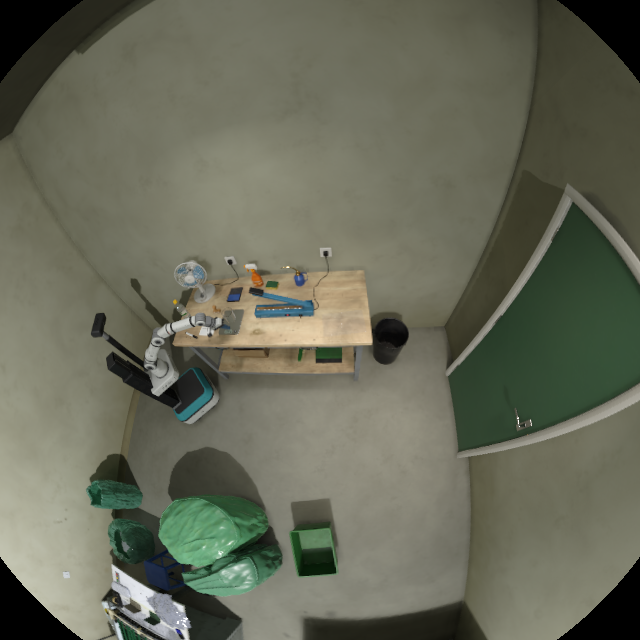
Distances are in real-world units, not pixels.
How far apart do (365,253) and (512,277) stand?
1095 millimetres

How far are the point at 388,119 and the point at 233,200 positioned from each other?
105.0cm

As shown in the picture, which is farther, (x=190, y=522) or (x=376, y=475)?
(x=376, y=475)

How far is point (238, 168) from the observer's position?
1.163 meters

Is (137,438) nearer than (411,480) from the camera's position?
No

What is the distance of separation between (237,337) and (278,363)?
2.208 ft

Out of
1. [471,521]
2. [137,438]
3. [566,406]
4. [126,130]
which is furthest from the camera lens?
[137,438]

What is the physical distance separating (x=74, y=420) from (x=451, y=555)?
3790mm

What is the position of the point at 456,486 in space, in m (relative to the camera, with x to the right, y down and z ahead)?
(1.239, 1.511, 1.561)

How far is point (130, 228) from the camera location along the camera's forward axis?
4.690ft

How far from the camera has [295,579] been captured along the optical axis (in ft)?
3.959

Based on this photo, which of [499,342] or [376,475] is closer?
[499,342]

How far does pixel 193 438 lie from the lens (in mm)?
2039

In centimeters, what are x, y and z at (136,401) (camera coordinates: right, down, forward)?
(-230.8, 102.5, 228.1)

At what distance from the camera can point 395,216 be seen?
1.430m

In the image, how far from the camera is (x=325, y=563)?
4.228 ft

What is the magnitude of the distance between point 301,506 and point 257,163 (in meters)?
2.577

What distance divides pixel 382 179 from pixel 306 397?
1.939m

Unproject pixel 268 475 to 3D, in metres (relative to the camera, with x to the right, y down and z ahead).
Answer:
(-0.466, 1.406, 1.824)

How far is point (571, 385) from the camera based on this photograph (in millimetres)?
635

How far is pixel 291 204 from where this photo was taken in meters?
1.391

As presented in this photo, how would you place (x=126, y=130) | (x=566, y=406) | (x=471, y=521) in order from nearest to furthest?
(x=566, y=406) → (x=126, y=130) → (x=471, y=521)

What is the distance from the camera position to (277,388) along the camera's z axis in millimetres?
2306
